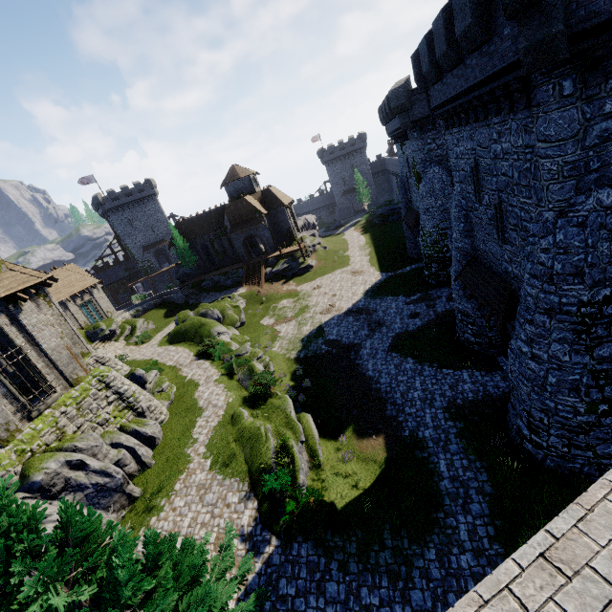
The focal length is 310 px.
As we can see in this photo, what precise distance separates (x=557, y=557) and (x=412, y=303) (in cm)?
2693

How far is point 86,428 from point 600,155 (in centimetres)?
2379

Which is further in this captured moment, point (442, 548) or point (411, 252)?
point (411, 252)

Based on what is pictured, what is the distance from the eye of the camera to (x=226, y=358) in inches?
988

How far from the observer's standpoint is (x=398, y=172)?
184ft

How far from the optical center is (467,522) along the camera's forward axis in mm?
11750

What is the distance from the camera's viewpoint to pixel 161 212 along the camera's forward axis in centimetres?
6462

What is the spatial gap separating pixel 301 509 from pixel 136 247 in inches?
2541

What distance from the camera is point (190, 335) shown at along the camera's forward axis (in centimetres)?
3025

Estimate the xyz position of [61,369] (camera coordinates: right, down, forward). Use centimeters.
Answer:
(-1297, 338, 1625)

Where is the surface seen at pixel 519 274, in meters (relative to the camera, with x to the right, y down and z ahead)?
(8.75, -1.27, 12.53)

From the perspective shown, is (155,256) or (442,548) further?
(155,256)

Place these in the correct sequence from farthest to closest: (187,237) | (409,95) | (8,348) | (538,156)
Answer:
(187,237), (409,95), (8,348), (538,156)

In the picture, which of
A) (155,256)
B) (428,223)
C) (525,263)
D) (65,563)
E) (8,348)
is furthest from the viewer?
(155,256)

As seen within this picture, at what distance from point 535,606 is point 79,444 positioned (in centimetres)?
1827

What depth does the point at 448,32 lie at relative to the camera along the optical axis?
36.0 feet

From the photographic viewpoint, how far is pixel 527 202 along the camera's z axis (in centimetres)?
1049

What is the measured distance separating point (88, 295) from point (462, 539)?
44512 mm

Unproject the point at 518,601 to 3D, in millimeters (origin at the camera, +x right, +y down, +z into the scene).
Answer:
(1521, 2116, 2188)

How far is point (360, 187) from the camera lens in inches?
2945

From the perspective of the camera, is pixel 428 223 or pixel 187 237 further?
pixel 187 237

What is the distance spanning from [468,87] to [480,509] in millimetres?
16114

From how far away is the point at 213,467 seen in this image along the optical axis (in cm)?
1535
